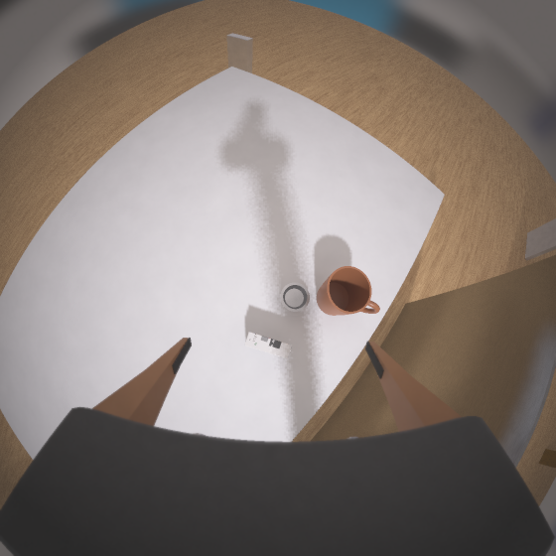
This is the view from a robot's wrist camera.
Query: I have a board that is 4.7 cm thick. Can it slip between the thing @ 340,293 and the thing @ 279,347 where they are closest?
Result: Yes
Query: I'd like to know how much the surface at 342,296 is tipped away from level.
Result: 1 degree
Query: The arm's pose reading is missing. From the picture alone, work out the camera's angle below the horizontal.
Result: 76 degrees
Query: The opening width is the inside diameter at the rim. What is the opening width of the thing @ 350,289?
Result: 6.9 cm
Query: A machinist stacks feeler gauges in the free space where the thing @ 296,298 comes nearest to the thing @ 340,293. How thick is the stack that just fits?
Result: 1.4 cm
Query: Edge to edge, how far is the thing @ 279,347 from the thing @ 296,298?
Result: 5.8 cm
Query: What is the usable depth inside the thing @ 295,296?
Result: 1.1 cm
